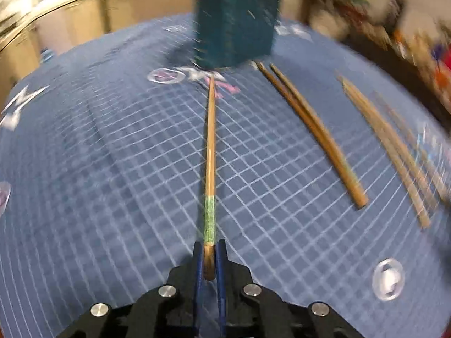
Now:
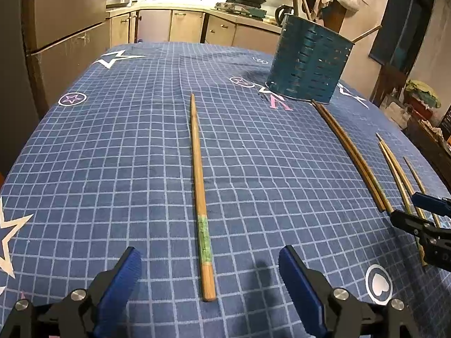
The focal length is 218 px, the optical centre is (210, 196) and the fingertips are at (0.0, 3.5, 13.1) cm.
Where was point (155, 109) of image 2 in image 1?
[86, 179]
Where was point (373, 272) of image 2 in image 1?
[382, 270]
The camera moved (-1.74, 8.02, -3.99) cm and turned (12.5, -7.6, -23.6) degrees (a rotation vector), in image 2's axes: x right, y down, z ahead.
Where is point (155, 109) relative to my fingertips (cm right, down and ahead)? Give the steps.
Match in image 1: (86, 179)
Lens distortion: large, but it has little effect on this depth
Without the rotation = (86, 179) rotated by (-12.5, 7.6, 23.6) degrees = (129, 186)
Disparity in y = 186 − 109 = 77 px
Pixels from centre = 186 − 196 = -10 px
Depth = (focal length × move down − pixels from centre × move ahead) / disparity = (218 × 8.02 − (-10) × (-3.99)) / 77 = (1748.36 − 39.9) / 77 = 1708.46 / 77 = 22.2 cm
Right of the camera ≈ -6.1 cm
Down from the camera ≈ -9.6 cm
Offset = (right, down, depth) − fingertips = (-6.1, -9.6, 22.2) − (0.0, 3.5, 13.1) = (-6.1, -13.1, 9.1) cm
Between the fingers? no
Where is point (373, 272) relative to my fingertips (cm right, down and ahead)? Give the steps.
Match in image 1: (382, 270)
Lens distortion: too large to triangulate
Estimated depth ≈ 13.2 cm
Right of the camera ≈ 13.2 cm
Down from the camera ≈ 6.1 cm
Offset = (right, down, depth) − fingertips = (13.2, 6.1, 13.2) − (0.0, 3.5, 13.1) = (13.2, 2.6, 0.1) cm
Between the fingers? no
